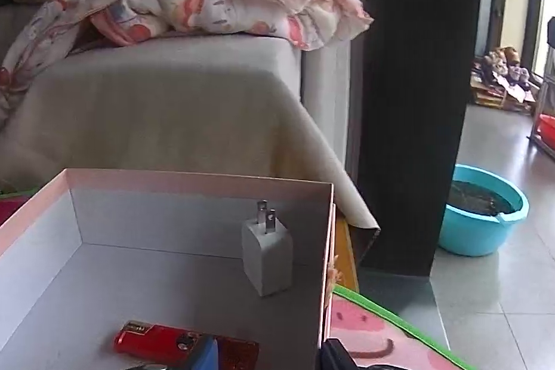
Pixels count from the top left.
Q: Poking the white plug adapter so it drifts away from the red lighter: right or left side, as the camera sees it?
A: left
Q: In image pixels, stepping by dx = x of the white plug adapter minus x of the red lighter moves you which way, right or left?
A: right
Q: Moving the blue basin at x=484, y=223 the greatest distance sideways to touch a side border, which border, left or right, would it touch?
A: left
